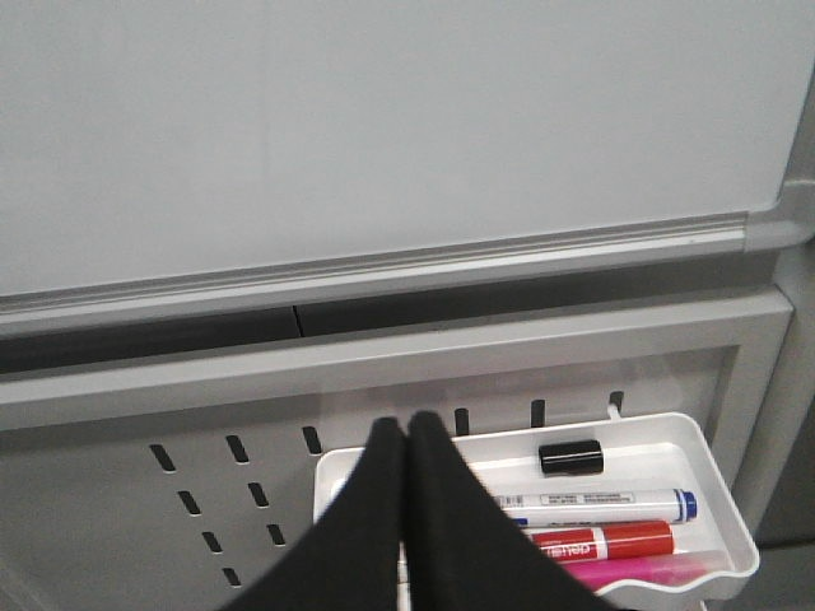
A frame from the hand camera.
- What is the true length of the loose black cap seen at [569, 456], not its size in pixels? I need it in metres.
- about 0.036 m
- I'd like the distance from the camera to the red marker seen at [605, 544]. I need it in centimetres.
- about 33.1 cm
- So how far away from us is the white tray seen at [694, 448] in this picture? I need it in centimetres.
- about 37.0 cm
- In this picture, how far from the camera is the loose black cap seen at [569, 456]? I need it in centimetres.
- about 36.7 cm
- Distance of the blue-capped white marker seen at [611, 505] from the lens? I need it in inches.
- about 13.7 in
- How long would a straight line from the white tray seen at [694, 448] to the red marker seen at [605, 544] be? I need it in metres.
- about 0.086 m
